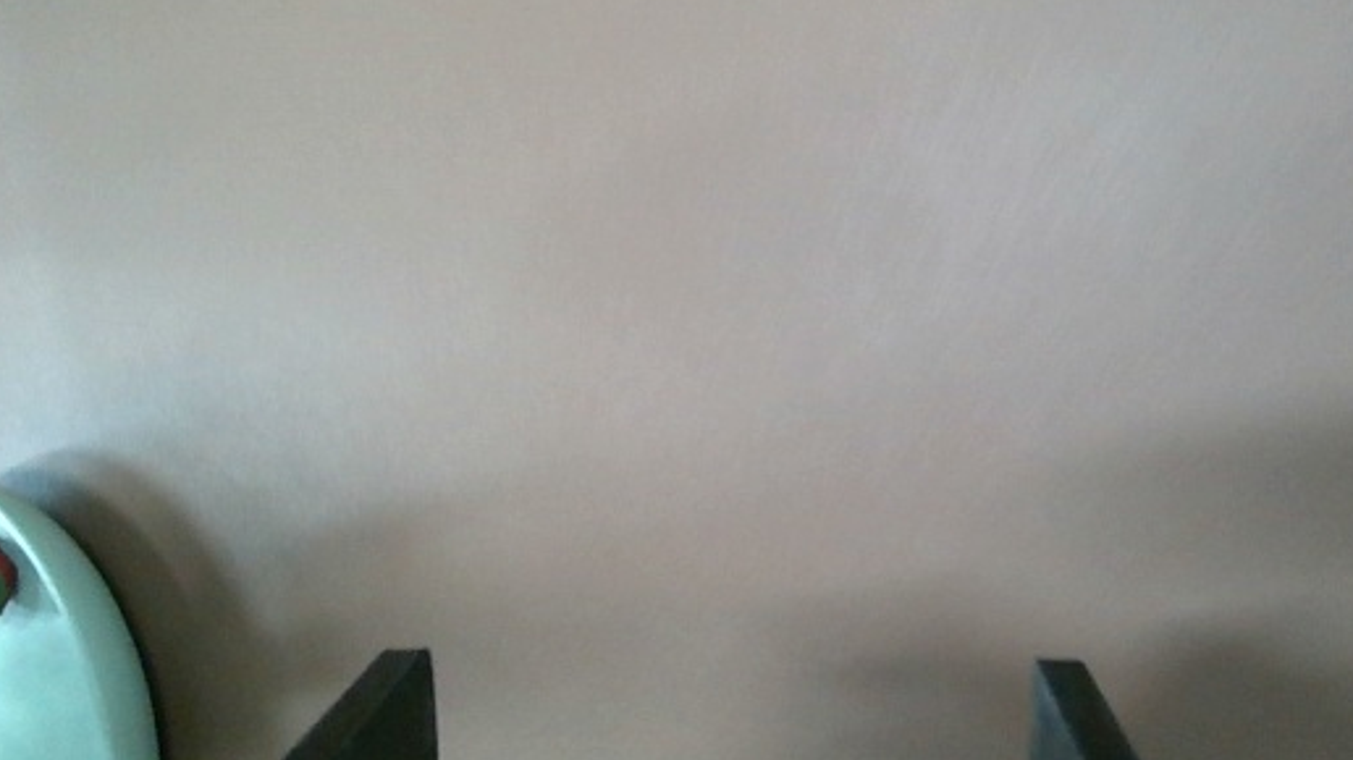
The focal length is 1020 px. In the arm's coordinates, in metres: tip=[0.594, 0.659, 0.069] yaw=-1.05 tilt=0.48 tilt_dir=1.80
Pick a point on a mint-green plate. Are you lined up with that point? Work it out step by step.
Mint-green plate: pixel (58, 724)
Spot straight below the gripper: (899, 577)
Error right in the picture: about -0.318 m
Error up in the picture: about -0.083 m
Picture right, in the arm's axes = (cos(yaw), sin(yaw)) = (cos(-1.05), sin(-1.05)) = (0.498, -0.867)
Picture up, in the arm's axes = (-sin(yaw), cos(yaw)) = (0.867, 0.498)
Move = error right * picture right + error up * picture up = -0.318 * (0.498, -0.867) + (-0.083) * (0.867, 0.498) = (-0.230, 0.234) m
New position = tip + move = (0.594, 0.659) + (-0.230, 0.234) = (0.364, 0.893) m
Distance to move = sqrt((-0.230)^2 + 0.234^2) = 0.328 m
Lined up (within 0.02 m)? 0.328 >= 0.02, so no
